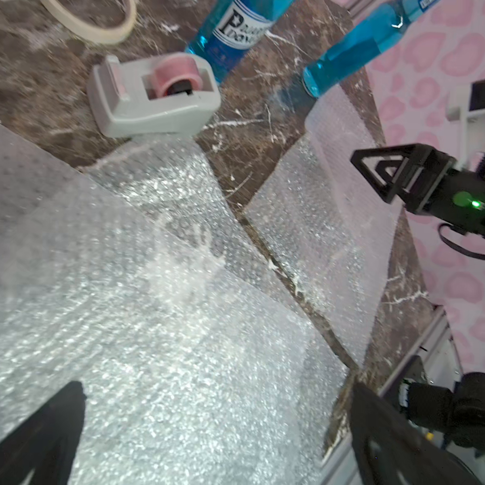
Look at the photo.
To center the pale tape roll seen at (x=105, y=37) on the tool axis, the gripper moves four inches to the left and five inches up.
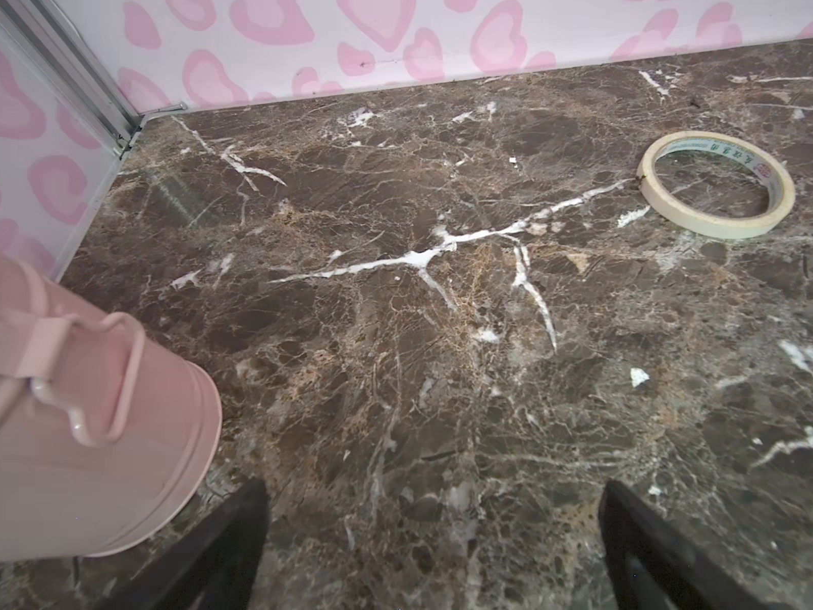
To center the pink cup seen at (x=76, y=423) on the tool axis, the gripper moves four inches to the left and zero inches up.
